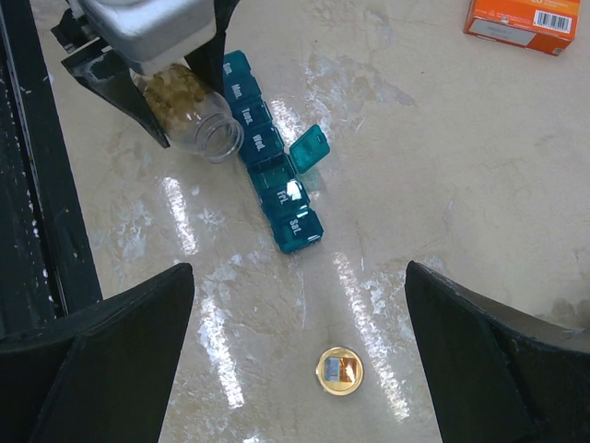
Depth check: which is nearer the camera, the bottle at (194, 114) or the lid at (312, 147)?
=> The bottle
